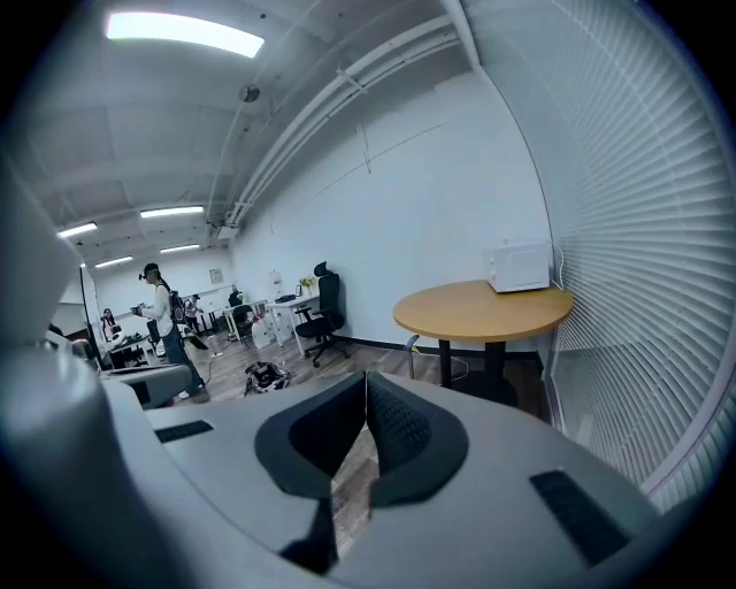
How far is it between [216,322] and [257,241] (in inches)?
139.57

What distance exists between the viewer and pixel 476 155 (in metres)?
1.025

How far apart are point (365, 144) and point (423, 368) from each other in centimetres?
233.6

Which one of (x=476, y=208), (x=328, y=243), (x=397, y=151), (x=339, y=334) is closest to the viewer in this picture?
(x=476, y=208)

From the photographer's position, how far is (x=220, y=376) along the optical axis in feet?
6.131

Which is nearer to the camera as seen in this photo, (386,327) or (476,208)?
(476,208)

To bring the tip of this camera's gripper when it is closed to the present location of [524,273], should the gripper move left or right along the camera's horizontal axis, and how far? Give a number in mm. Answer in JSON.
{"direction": "right", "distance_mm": 767}

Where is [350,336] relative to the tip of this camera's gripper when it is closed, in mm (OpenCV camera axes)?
(-291, 583, 2280)

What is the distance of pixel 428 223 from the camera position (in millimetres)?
1412

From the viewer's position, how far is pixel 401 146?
1333 mm

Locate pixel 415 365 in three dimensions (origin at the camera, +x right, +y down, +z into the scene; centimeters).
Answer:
(42.5, 71.2, 157.2)

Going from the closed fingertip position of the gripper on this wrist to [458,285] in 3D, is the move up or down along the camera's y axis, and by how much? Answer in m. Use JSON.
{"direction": "up", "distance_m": 0.094}

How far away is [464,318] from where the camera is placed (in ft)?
2.118

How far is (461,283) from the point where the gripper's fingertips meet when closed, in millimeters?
1404

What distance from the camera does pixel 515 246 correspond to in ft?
2.297

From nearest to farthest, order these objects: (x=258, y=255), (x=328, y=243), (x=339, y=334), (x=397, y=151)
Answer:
1. (x=397, y=151)
2. (x=328, y=243)
3. (x=339, y=334)
4. (x=258, y=255)

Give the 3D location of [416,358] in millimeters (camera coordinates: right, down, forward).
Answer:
(464, 687, 1685)

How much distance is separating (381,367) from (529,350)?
1.369 m

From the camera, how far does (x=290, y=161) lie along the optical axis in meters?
2.272

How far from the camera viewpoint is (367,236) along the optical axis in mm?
1807

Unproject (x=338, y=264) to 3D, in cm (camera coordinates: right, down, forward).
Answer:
(-41.2, -34.2, 215.4)

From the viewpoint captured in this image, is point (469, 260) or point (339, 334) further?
point (339, 334)

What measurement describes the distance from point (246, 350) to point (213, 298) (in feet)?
11.862

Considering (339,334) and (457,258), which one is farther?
(339,334)

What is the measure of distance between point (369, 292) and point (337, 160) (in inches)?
64.41

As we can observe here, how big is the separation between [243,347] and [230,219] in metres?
2.788

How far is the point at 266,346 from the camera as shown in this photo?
9.260 ft
